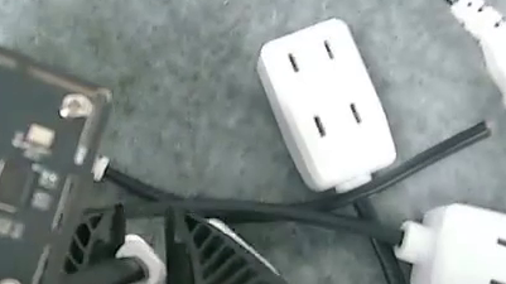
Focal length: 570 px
At its longest, the white plug near (318, 87) measures roughly two inches.
The white plug near (318, 87) lies at roughly seven inches from the camera.
